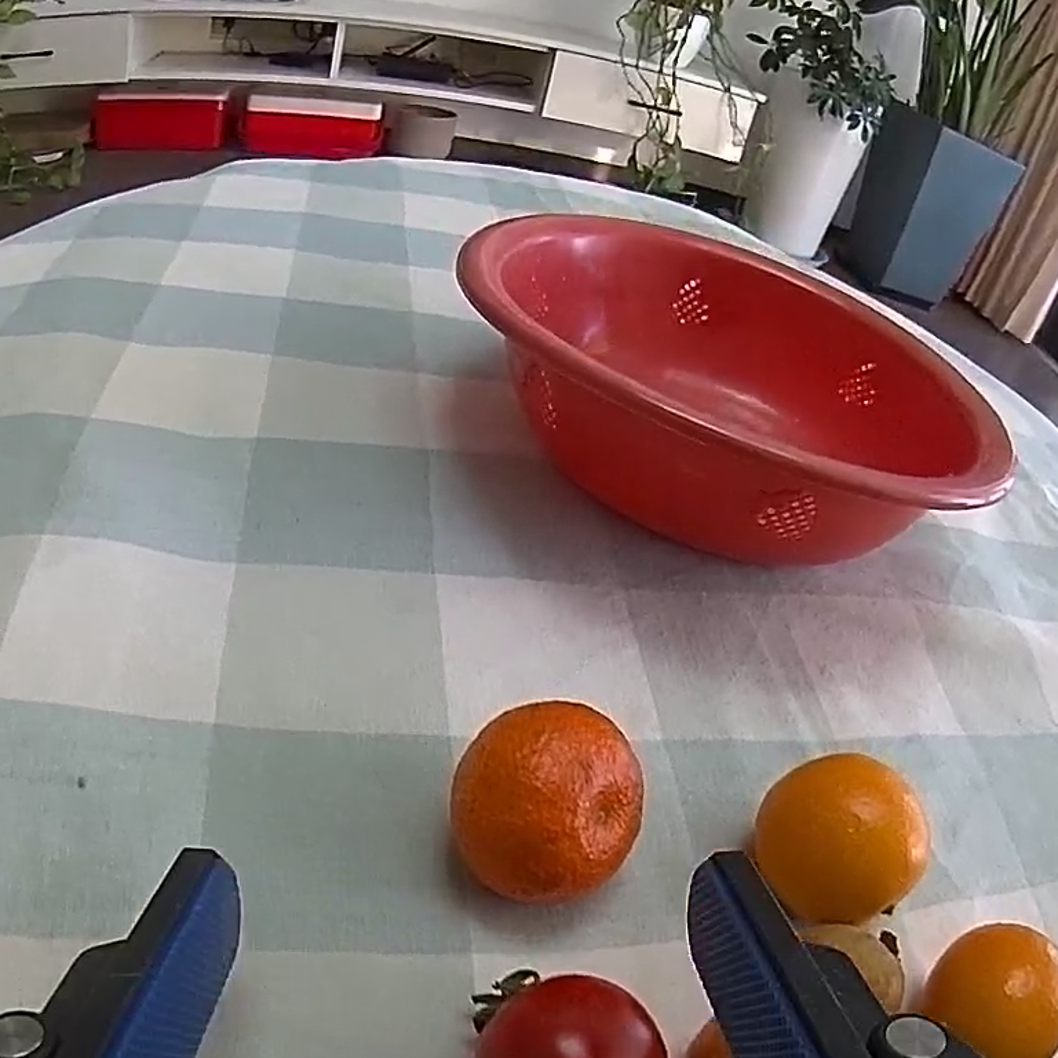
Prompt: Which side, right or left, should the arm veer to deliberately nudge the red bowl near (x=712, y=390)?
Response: right

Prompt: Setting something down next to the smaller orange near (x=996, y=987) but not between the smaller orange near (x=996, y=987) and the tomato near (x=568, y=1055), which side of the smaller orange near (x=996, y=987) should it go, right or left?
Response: right

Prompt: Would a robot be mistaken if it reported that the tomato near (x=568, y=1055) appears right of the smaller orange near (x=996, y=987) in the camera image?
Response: yes

